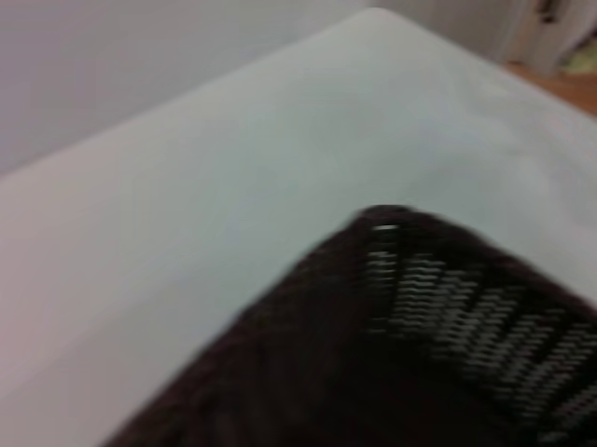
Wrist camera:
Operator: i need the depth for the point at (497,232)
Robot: 475 millimeters.
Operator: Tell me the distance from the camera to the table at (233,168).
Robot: 495 millimeters.
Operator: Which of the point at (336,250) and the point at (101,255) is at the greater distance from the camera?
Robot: The point at (101,255).
